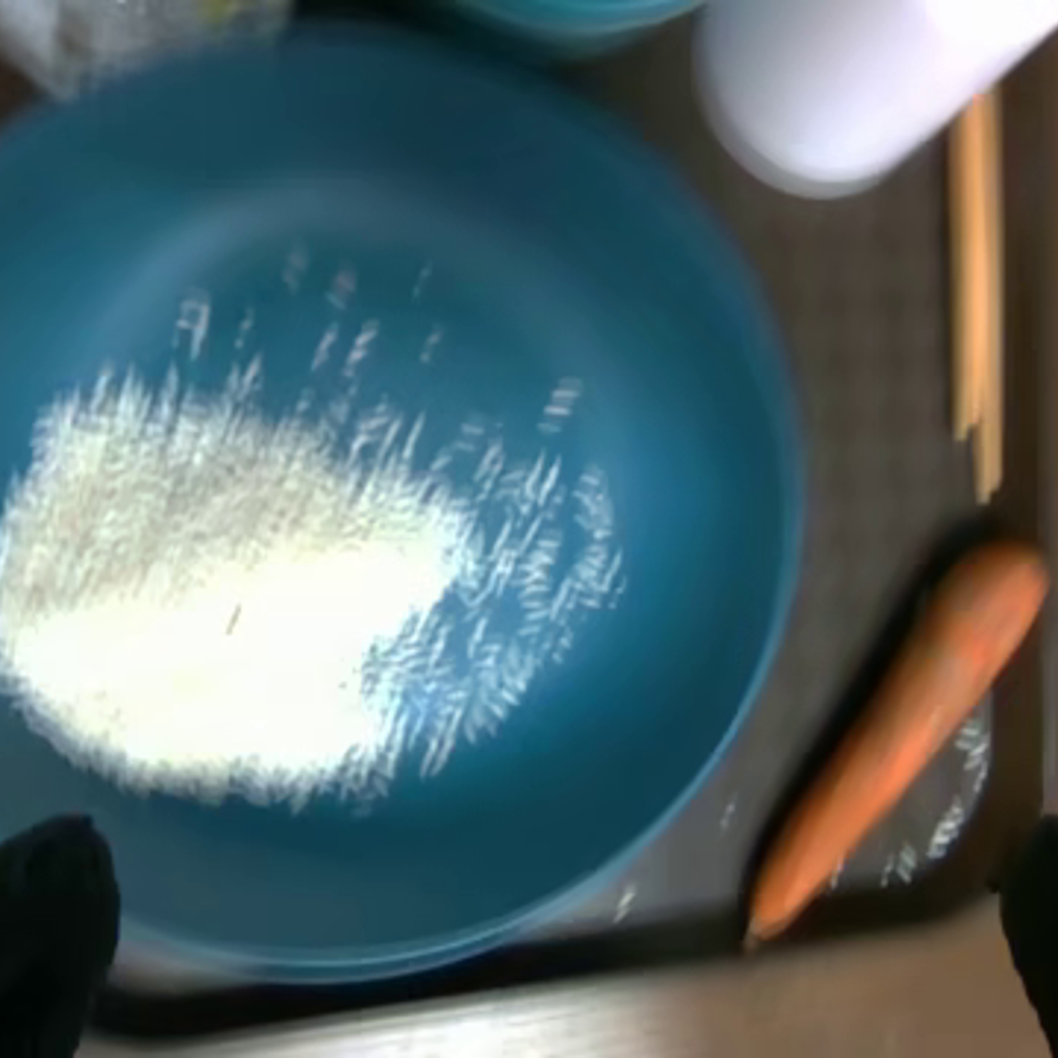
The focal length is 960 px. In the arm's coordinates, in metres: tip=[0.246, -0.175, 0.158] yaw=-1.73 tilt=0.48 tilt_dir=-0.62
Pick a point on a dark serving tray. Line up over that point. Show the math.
Dark serving tray: at (847, 254)
Going straight down, the gripper lands at: (413, 641)
Gap right in the picture ~ 0.122 m
Gap up in the picture ~ 0.109 m
Picture right, in the arm's axes = (cos(yaw), sin(yaw)) = (cos(-1.73), sin(-1.73)) = (-0.159, -0.987)
Picture up, in the arm's axes = (-sin(yaw), cos(yaw)) = (0.987, -0.159)
Move = gap right * picture right + gap up * picture up = 0.122 * (-0.159, -0.987) + 0.109 * (0.987, -0.159) = (0.088, -0.138) m
New position = tip + move = (0.246, -0.175) + (0.088, -0.138) = (0.334, -0.313) m
Length of the move = sqrt(0.088**2 + (-0.138)**2) = 0.164 m
Lined up before the move (within 0.02 m)? 0.164 >= 0.02, so no
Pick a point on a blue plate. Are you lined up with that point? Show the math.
Blue plate: at (336, 186)
Going straight down, the gripper lands at: (413, 641)
Gap right in the picture ~ -0.020 m
Gap up in the picture ~ 0.113 m
Picture right, in the arm's axes = (cos(yaw), sin(yaw)) = (cos(-1.73), sin(-1.73)) = (-0.159, -0.987)
Picture up, in the arm's axes = (-sin(yaw), cos(yaw)) = (0.987, -0.159)
Move = gap right * picture right + gap up * picture up = -0.020 * (-0.159, -0.987) + 0.113 * (0.987, -0.159) = (0.115, 0.002) m
New position = tip + move = (0.246, -0.175) + (0.115, 0.002) = (0.361, -0.173) m
Length of the move = sqrt(0.115**2 + 0.002**2) = 0.115 m
Lined up (within 0.02 m)? 0.115 >= 0.02, so no
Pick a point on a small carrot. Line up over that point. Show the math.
Small carrot: at (983, 606)
Going straight down, the gripper lands at: (413, 641)
Gap right in the picture ~ 0.153 m
Gap up in the picture ~ 0.010 m
Picture right, in the arm's axes = (cos(yaw), sin(yaw)) = (cos(-1.73), sin(-1.73)) = (-0.159, -0.987)
Picture up, in the arm's axes = (-sin(yaw), cos(yaw)) = (0.987, -0.159)
Move = gap right * picture right + gap up * picture up = 0.153 * (-0.159, -0.987) + 0.010 * (0.987, -0.159) = (-0.014, -0.153) m
New position = tip + move = (0.246, -0.175) + (-0.014, -0.153) = (0.232, -0.328) m
Length of the move = sqrt((-0.014)**2 + (-0.153)**2) = 0.154 m
Lined up before the move (within 0.02 m)? 0.154 >= 0.02, so no
